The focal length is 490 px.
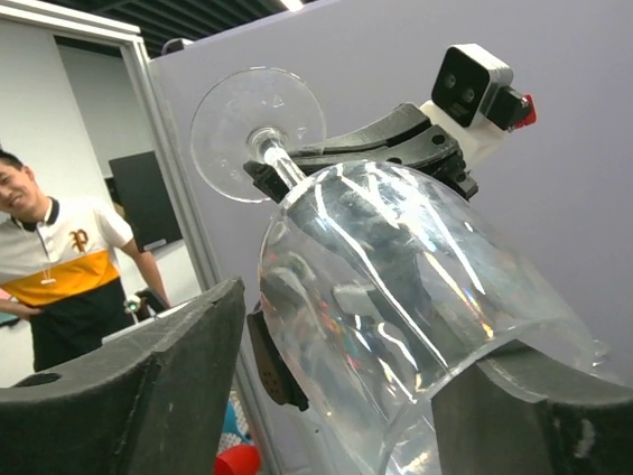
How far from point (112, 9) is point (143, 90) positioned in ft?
11.08

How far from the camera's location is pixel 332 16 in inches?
32.19

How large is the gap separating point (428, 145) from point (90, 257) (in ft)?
5.94

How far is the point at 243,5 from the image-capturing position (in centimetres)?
430.2

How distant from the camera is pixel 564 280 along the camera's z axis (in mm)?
808

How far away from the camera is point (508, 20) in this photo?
0.75 metres

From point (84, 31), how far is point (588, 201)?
85.4 cm

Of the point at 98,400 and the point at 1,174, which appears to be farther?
the point at 1,174

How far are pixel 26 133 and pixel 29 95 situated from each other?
0.32 metres

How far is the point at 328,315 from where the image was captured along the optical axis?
11.5 cm

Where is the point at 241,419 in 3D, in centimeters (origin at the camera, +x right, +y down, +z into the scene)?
(-16.7, 41.0, 111.6)

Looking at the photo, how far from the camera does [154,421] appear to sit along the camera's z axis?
0.271 ft

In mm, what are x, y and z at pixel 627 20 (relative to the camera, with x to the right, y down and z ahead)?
(478, -333, 701)

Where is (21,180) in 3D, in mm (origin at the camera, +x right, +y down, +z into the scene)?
(-1004, -194, 1718)

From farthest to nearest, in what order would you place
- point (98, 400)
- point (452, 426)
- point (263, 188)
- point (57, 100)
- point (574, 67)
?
point (57, 100) > point (574, 67) > point (263, 188) > point (452, 426) > point (98, 400)

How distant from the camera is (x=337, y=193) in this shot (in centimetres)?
12.9

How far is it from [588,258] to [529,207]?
0.13 m

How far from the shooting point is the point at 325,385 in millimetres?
116

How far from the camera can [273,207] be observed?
90.6 centimetres

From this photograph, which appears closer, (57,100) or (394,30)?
(394,30)

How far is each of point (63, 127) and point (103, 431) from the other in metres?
4.45

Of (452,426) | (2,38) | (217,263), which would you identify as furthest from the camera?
(2,38)
